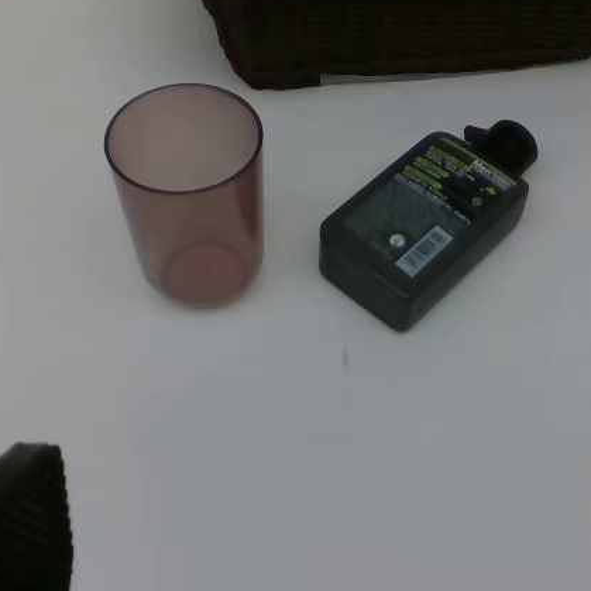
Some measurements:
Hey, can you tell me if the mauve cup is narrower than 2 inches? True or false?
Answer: false
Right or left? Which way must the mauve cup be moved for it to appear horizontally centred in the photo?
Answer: right
